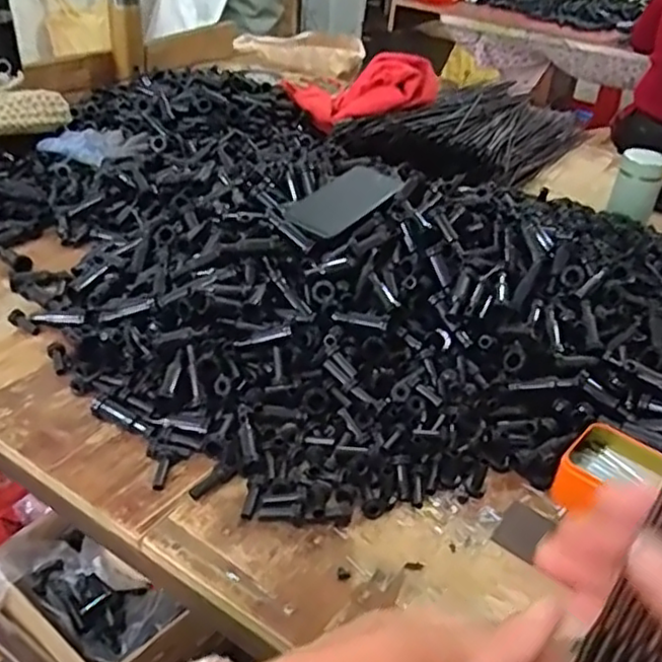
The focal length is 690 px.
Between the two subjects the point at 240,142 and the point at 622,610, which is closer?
the point at 622,610

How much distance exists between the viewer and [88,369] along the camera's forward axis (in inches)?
27.00

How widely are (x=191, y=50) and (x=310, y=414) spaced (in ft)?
3.776

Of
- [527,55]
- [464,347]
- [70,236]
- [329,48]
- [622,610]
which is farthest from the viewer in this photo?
[527,55]

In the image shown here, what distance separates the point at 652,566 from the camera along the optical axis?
215mm

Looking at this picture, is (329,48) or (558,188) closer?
(558,188)

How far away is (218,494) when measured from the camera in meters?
0.582

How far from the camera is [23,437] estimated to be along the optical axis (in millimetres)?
621

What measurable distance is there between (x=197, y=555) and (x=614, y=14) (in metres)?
2.314

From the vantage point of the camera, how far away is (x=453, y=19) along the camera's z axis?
7.927 feet

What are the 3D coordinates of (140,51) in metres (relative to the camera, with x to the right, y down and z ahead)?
(-0.376, -0.552, 1.358)

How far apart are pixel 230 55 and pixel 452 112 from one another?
66.5cm

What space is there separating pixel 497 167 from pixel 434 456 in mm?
557

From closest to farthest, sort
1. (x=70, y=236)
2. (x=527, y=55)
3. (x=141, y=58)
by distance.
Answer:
(x=70, y=236) < (x=141, y=58) < (x=527, y=55)

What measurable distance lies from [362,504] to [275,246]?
305 millimetres

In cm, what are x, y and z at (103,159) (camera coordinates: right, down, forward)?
(-33.6, -25.3, 101.5)

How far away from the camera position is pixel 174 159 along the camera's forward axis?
98.8 centimetres

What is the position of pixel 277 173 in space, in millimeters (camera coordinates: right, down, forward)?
(-70, -204, 891)

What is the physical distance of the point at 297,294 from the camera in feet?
2.415

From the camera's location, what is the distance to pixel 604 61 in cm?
215.8

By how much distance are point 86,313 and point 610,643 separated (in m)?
0.638

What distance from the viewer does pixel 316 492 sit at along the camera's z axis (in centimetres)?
57.7

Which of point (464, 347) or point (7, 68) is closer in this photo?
point (464, 347)
